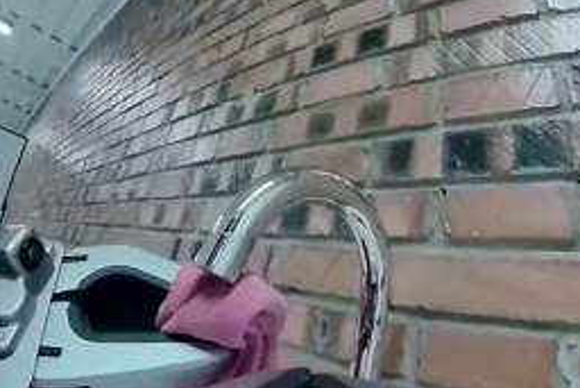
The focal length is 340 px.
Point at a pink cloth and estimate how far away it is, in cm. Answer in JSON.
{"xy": [241, 316], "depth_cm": 16.1}
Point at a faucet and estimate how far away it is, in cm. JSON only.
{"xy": [270, 194], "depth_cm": 17.7}
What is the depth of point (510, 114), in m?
0.292
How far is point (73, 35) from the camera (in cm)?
275.0
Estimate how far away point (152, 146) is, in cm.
73.3
